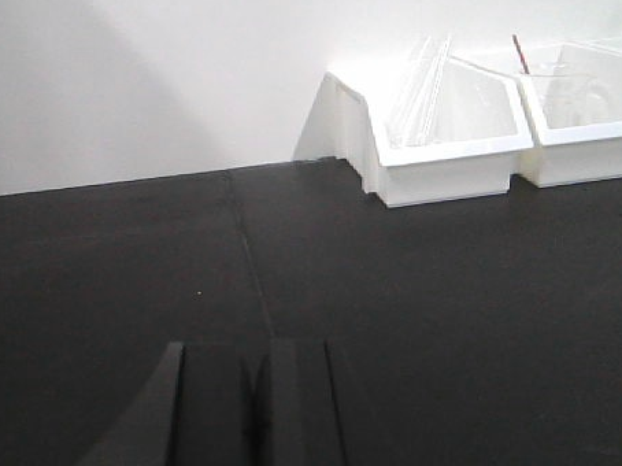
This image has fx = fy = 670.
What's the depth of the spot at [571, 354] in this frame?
0.455 meters
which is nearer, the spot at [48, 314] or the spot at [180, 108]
the spot at [48, 314]
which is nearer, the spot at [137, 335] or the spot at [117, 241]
the spot at [137, 335]
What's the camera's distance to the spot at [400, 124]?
0.848 meters
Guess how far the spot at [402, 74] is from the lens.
0.857 meters
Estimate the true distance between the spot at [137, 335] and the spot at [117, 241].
0.189 meters
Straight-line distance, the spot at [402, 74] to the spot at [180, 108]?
0.281 meters
